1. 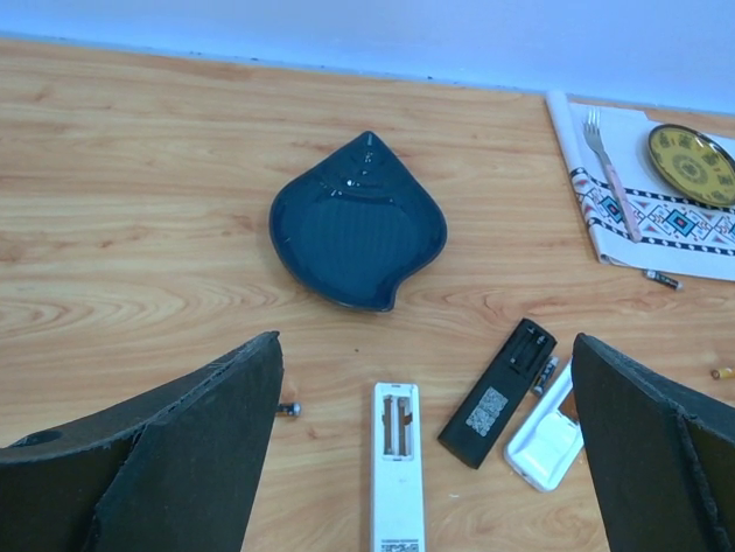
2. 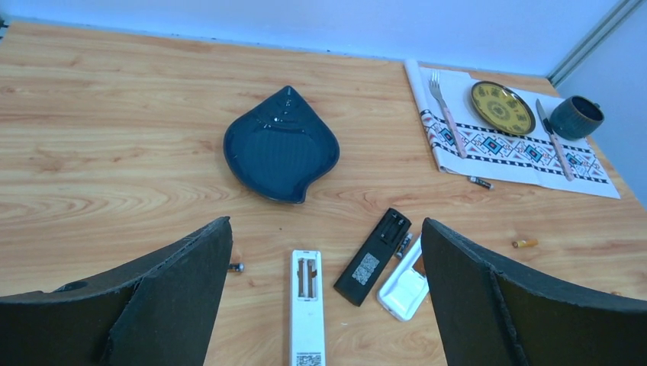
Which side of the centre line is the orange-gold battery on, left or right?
Right.
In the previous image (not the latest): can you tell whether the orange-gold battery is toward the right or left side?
Right.
